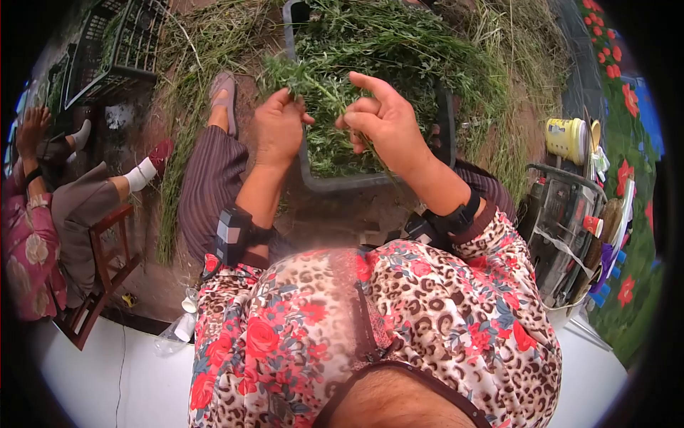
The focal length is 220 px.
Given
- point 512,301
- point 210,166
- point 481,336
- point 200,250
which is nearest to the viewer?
point 481,336

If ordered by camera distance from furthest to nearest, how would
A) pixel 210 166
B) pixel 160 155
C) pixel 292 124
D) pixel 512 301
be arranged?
pixel 160 155
pixel 210 166
pixel 292 124
pixel 512 301

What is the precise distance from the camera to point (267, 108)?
0.244 meters

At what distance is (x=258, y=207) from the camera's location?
0.266 m

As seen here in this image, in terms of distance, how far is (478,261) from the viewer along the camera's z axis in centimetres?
25.2

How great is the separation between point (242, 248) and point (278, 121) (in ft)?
0.531

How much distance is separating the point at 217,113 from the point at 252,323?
559mm

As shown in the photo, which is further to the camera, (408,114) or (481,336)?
(408,114)

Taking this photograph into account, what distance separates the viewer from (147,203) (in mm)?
632

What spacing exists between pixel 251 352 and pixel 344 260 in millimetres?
160

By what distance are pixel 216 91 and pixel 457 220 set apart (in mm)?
686

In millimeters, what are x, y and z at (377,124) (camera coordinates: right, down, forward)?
(44, -88, 218)

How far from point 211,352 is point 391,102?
0.333 meters

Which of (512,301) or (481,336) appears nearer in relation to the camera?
(481,336)

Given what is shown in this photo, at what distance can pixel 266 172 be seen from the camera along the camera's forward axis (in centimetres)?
25.8

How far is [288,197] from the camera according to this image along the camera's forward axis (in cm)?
72.4

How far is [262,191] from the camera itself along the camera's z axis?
261 mm

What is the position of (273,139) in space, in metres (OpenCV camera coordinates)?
(-0.075, -0.083, 0.249)

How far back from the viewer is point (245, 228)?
236 mm

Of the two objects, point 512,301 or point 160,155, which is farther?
point 160,155

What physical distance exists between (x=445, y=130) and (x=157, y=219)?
1.014 m

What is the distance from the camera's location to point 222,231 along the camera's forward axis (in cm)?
21.9

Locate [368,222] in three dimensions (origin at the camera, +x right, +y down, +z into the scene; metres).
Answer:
(0.119, 0.048, 0.775)
